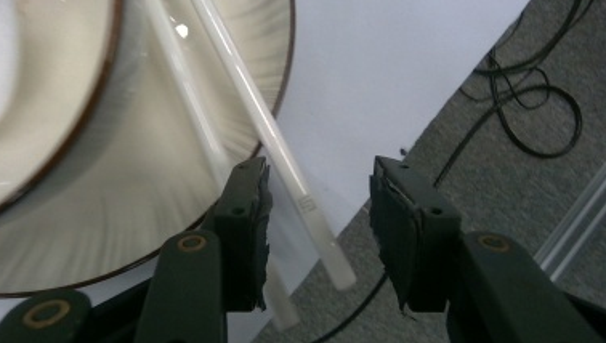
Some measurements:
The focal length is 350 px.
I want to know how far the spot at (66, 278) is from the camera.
11.1 centimeters
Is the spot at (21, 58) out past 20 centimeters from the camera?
No
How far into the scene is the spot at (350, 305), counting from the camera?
86.0 centimeters
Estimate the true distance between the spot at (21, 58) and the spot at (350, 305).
86.0 centimeters
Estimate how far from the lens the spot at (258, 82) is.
12.6 centimeters
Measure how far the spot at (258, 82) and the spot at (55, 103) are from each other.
7.1 centimeters
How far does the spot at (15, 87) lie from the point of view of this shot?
10.8 centimeters
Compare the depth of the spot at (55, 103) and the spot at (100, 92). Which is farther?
The spot at (55, 103)
